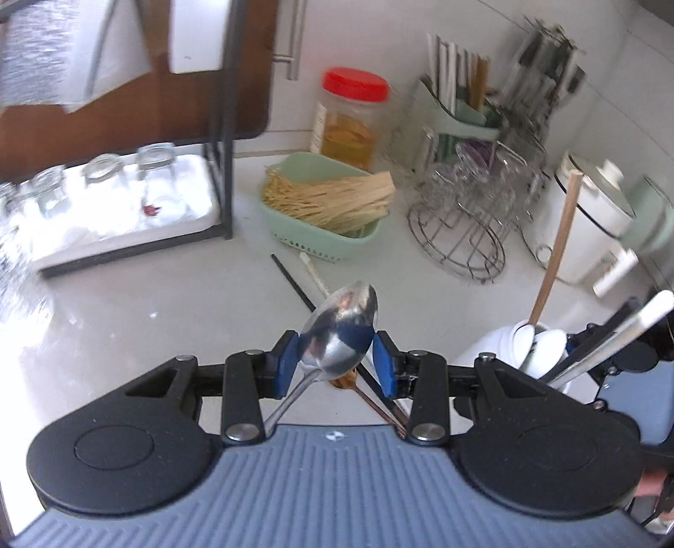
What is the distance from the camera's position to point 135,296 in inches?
10.69

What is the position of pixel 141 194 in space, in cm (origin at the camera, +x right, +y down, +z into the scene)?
(-22.0, -8.1, 30.3)

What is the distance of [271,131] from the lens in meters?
0.451

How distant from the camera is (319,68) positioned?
1.282 feet

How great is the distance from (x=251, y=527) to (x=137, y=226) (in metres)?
0.355

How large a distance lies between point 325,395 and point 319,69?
41.8 centimetres

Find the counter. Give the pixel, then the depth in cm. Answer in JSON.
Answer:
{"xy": [148, 321], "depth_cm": 26.0}

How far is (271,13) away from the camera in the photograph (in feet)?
0.869

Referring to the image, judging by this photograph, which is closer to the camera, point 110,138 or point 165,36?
point 165,36

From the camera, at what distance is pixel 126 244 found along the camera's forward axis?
287 mm

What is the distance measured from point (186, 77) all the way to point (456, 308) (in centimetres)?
40.7

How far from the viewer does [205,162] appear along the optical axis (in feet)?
1.298

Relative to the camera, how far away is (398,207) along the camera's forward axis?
462 millimetres

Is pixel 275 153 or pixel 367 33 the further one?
pixel 275 153

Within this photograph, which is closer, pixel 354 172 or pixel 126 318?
pixel 126 318

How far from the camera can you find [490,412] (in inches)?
2.51

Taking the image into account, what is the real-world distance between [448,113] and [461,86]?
10.3 centimetres

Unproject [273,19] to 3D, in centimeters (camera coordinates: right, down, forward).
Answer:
(-7.0, -27.8, 27.1)
